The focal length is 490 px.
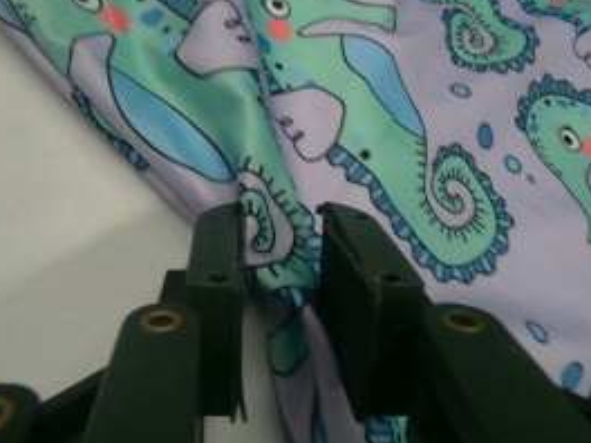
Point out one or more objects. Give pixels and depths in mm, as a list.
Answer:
- garment [428, 83]: 157 mm

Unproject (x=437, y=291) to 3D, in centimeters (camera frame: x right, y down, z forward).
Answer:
(3.6, 1.8, 13.2)

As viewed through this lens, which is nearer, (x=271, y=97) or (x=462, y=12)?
(x=271, y=97)

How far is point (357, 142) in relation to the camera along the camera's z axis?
0.139 m

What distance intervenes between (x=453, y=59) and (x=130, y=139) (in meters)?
0.112

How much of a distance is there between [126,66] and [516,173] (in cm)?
12.1

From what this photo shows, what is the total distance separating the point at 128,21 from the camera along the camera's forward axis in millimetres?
121

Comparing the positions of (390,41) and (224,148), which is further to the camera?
(390,41)

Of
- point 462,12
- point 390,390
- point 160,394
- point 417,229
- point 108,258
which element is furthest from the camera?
point 462,12

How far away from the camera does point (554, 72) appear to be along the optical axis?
0.615 feet

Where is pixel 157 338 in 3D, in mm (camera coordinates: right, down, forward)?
(-18, 15, 62)

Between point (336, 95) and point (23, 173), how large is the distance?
8.8 centimetres

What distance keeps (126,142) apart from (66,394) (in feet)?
0.208

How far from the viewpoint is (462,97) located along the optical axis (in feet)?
0.530

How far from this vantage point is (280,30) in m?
0.148

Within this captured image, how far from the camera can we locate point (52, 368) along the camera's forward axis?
0.089 m

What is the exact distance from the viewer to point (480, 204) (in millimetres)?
150

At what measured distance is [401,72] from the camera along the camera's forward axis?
154 mm
